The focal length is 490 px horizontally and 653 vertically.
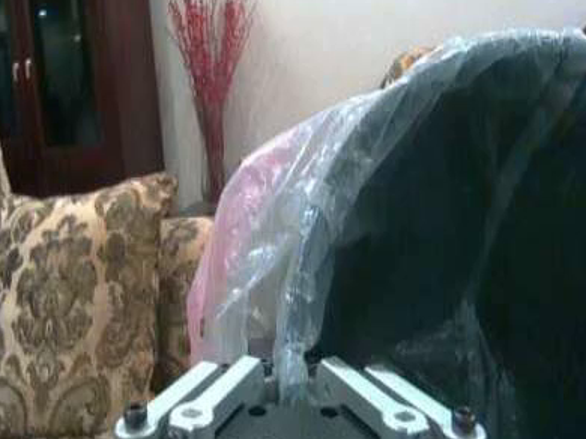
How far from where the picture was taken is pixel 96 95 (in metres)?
2.091

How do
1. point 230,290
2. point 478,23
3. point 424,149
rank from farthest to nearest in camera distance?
point 478,23 > point 424,149 > point 230,290

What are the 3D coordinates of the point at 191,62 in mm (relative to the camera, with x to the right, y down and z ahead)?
(-458, -530, 2137)

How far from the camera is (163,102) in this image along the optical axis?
2.436m

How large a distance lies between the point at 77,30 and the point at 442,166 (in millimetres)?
2186

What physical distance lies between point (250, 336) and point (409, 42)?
6.962ft

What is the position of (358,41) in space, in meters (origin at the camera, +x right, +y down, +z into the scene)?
(0.288, -0.603, 2.194)

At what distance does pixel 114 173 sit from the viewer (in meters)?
2.093

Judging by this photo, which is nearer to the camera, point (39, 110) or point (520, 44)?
point (520, 44)

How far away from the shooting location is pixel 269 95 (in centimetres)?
231.4

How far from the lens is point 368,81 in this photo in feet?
7.211

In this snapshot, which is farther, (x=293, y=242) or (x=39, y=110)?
(x=39, y=110)

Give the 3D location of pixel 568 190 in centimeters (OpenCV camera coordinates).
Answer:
(13.5, -1.1, 24.9)

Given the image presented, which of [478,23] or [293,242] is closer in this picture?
[293,242]

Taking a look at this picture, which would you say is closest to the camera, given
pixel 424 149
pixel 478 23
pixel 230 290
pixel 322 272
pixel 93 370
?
pixel 322 272

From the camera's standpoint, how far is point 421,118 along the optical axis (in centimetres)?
21.1

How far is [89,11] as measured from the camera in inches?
80.06

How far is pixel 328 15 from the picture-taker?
7.231 feet

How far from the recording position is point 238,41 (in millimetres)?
2253

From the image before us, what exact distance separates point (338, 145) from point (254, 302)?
5.6 centimetres

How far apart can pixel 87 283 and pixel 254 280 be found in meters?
0.788

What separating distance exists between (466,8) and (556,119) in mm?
2058

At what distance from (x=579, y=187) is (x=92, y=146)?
2172mm
